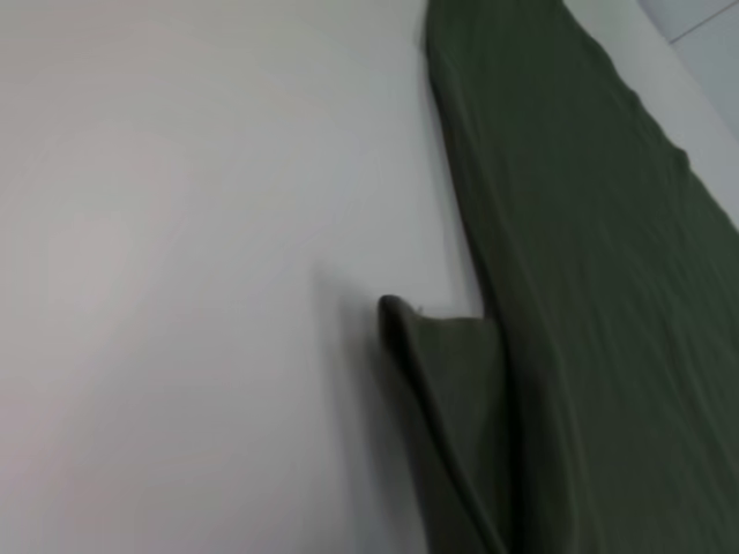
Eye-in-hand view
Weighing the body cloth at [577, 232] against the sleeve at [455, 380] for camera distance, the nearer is the sleeve.
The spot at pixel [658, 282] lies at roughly 480 mm from the camera.
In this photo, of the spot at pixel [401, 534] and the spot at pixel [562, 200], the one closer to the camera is the spot at pixel [401, 534].
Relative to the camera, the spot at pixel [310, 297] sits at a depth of 217 mm.
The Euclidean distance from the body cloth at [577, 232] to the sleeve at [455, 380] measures 192 mm.
